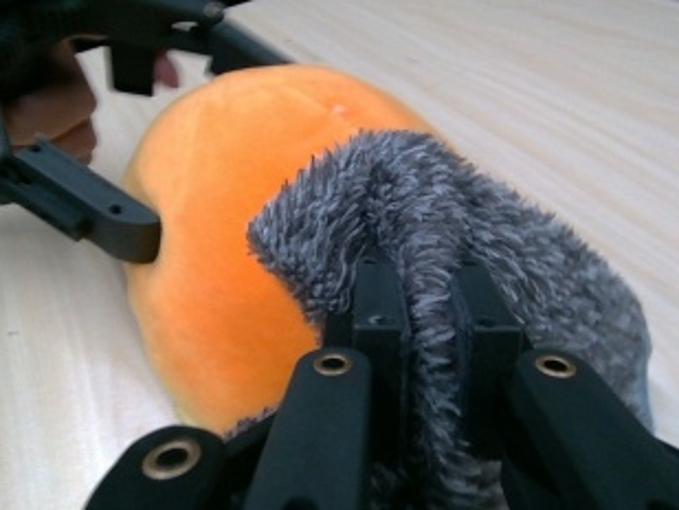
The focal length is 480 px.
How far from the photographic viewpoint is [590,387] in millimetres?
62

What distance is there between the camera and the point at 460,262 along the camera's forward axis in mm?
94

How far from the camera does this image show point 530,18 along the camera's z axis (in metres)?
0.417

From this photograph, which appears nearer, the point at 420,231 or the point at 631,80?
the point at 420,231

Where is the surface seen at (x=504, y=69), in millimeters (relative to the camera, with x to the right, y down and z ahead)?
(127, -143, 358)

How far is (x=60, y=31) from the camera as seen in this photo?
0.178 m

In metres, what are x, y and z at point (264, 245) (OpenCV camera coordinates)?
(-0.018, -0.002, 0.117)

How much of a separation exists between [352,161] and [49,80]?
0.148 metres

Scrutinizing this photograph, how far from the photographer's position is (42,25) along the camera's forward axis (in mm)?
176

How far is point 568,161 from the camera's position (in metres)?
0.275

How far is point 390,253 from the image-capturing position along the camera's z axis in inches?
3.99

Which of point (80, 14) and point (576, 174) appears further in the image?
point (576, 174)

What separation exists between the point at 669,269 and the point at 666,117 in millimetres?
138

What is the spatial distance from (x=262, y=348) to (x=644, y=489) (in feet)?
0.323

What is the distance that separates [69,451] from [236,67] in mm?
164

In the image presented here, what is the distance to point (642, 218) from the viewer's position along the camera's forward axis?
23.7 cm

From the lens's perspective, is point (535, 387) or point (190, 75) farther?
point (190, 75)

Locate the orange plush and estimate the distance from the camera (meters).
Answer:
[212,209], 0.140 meters
